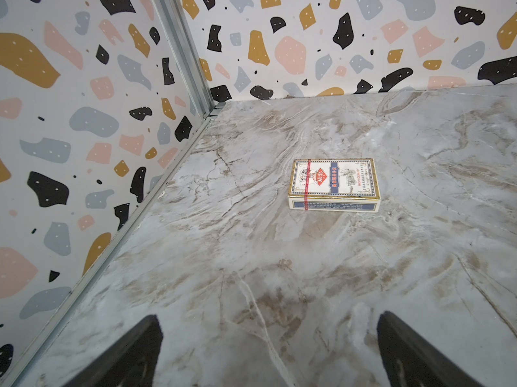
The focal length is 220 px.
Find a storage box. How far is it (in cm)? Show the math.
Pixel: (329, 184)
Edge pixels: (290, 185), (377, 185)
Apparent span = 377 - 290 = 87 px
Real span ≈ 8.5 cm
Depth = focal length · real span / apparent span = 220 · 8.5 / 87 = 21.5 cm
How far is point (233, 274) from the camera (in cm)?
19.9
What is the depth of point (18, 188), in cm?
22.6
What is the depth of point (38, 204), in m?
0.242
